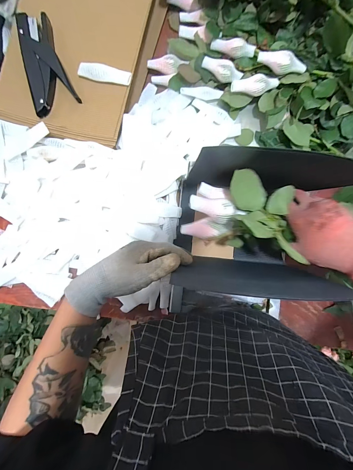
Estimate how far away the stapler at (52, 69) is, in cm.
38.6
